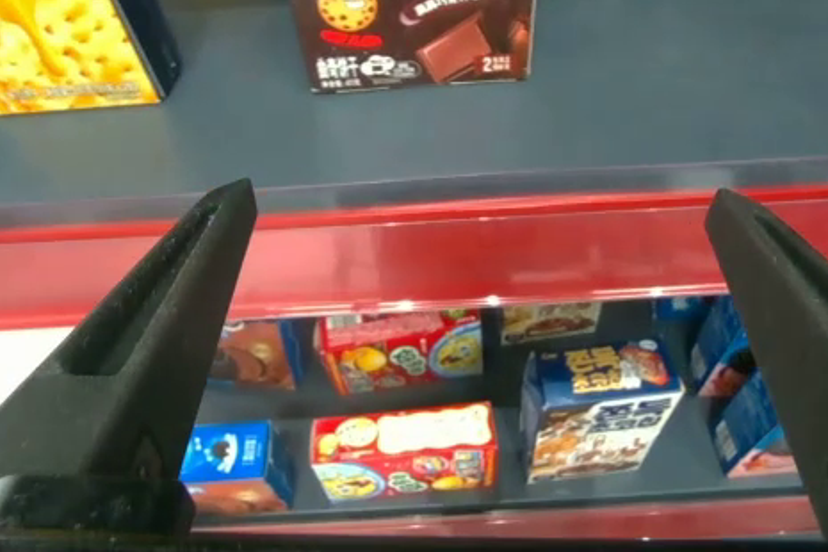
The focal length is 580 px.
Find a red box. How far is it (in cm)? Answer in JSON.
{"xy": [417, 451], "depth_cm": 48.9}
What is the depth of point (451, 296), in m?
0.22
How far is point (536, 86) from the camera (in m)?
0.25
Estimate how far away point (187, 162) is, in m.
0.22
